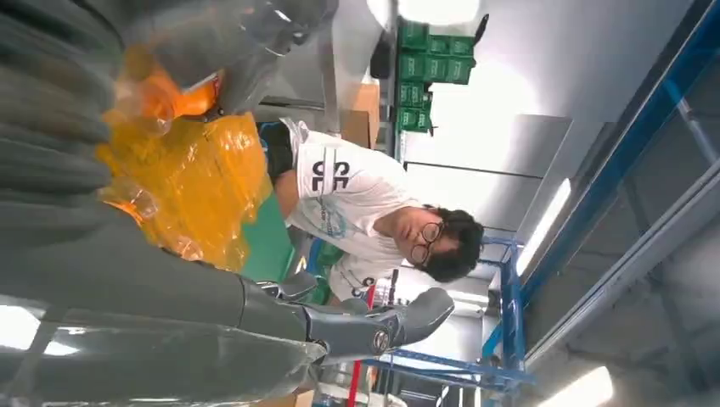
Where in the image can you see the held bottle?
(182, 93)

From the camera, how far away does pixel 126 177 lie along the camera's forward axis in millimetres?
434

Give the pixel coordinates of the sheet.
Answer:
(194,186)
